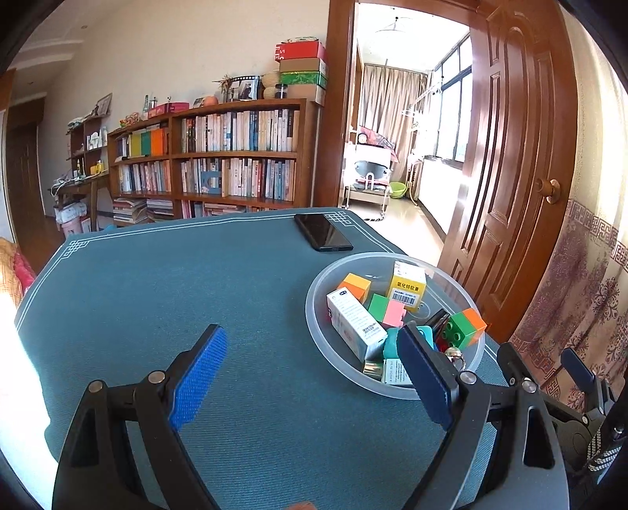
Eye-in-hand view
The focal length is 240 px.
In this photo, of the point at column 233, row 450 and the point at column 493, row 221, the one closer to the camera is the point at column 233, row 450.
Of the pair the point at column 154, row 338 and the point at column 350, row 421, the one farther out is the point at column 154, row 338.
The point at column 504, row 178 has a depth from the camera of 0.686 metres.
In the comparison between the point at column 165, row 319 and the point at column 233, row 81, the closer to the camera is the point at column 165, row 319.
